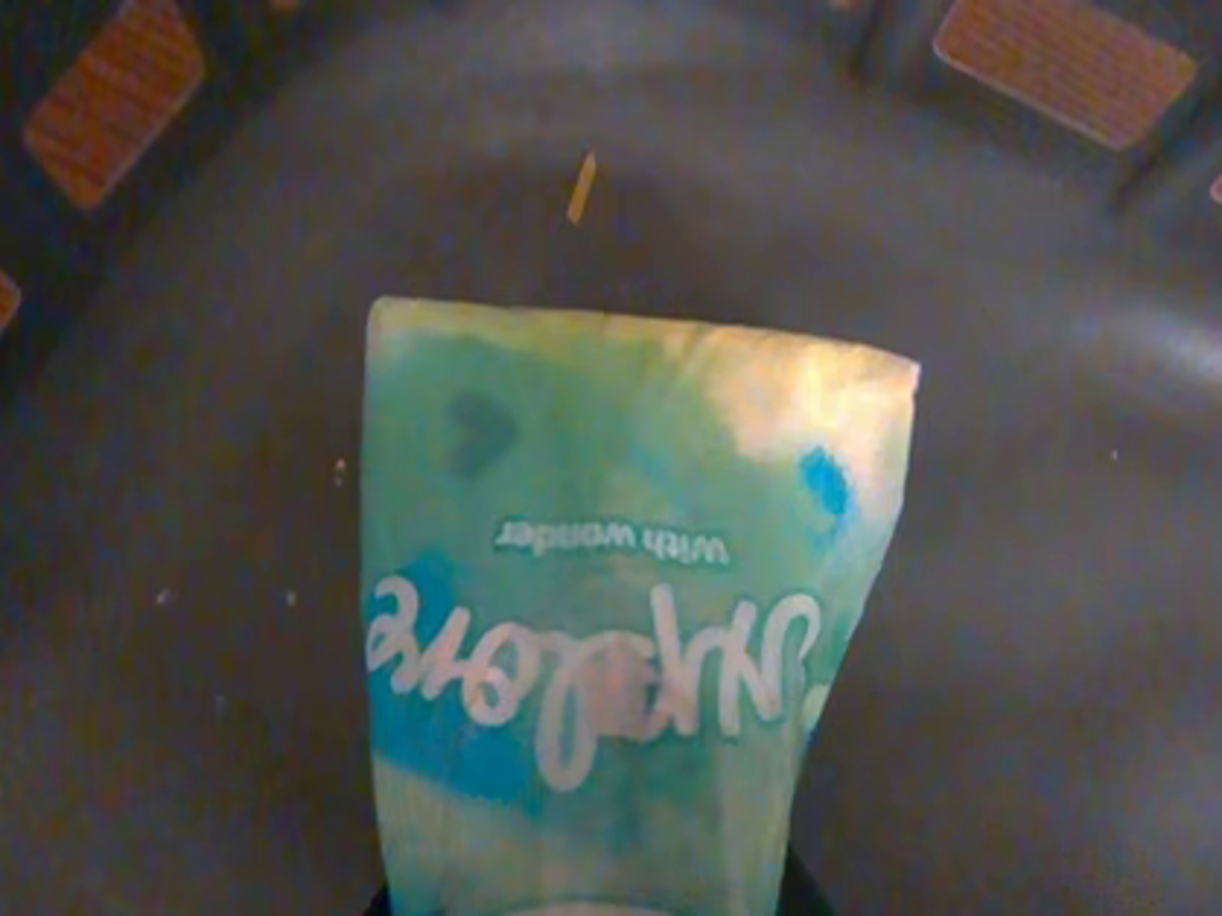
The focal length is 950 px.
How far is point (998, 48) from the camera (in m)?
0.102
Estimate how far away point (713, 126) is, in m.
0.119
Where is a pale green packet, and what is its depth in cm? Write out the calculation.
Location: (634, 471)
Opposite edges: (605, 902), (645, 323)
Size in the image = √((645 − 605)² + (902 − 323)²) = 580 px
Real size ≈ 4.3 cm
Depth = focal length × real size / size in the image = 950 × 4.3 / 580 = 7.0 cm
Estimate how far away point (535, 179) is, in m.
0.118
